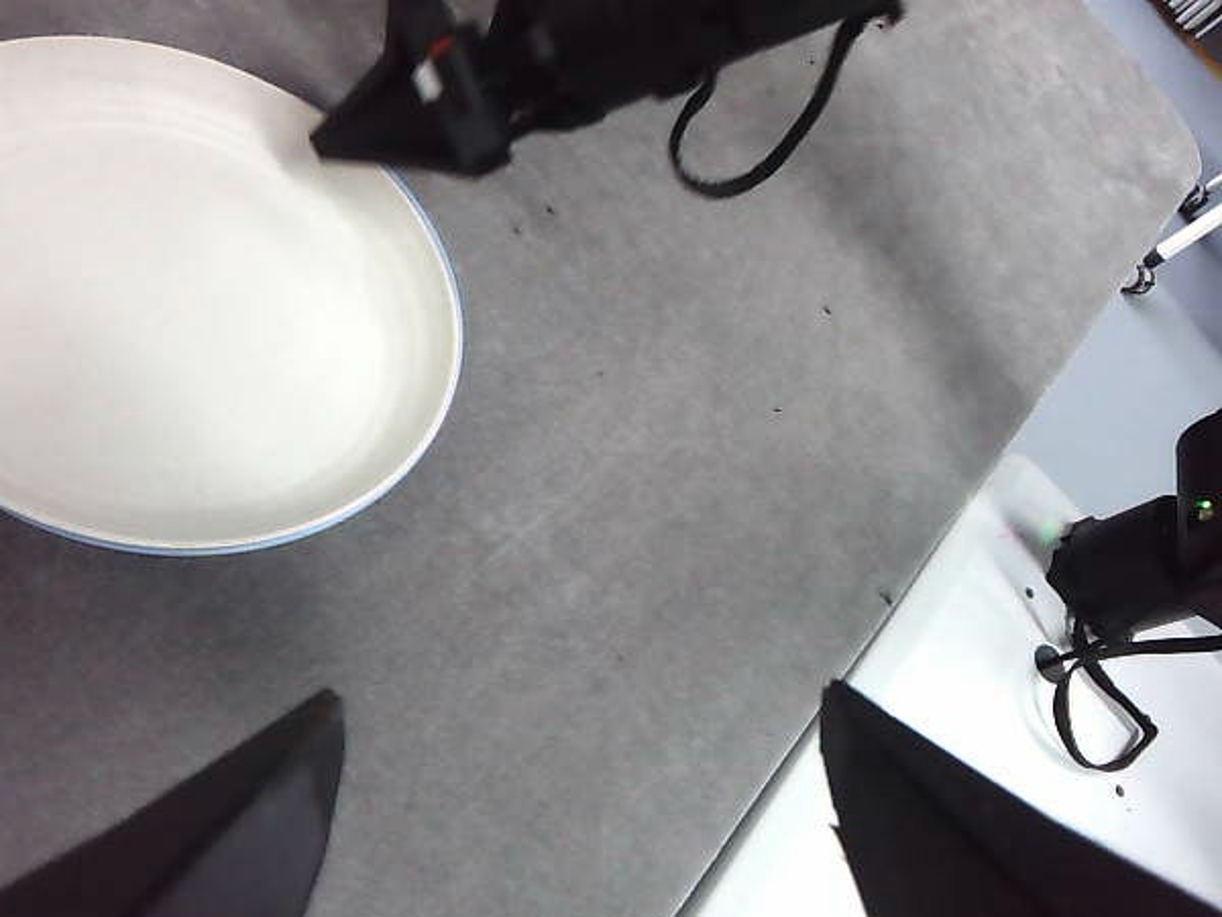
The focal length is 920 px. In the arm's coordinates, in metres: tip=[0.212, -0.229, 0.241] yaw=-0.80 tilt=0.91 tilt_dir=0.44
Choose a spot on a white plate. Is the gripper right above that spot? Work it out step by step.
White plate: at (143, 304)
Going straight down, the gripper lands at: (335, 871)
Gap right in the image ≈ -0.093 m
Gap up in the image ≈ 0.185 m
Image right, in the arm's axes = (cos(yaw), sin(yaw)) = (cos(-0.80), sin(-0.80)) = (0.697, -0.717)
Image up, in the arm's axes = (-sin(yaw), cos(yaw)) = (0.717, 0.697)
Move = gap right × image right + gap up × image up = -0.093 × (0.697, -0.717) + 0.185 × (0.717, 0.697) = (0.068, 0.196) m
New position = tip + move = (0.212, -0.229) + (0.068, 0.196) = (0.280, -0.033) m
Length of the move = √(0.068² + 0.196²) = 0.207 m
Lined up (within 0.02 m)? 0.207 ≥ 0.02, so no
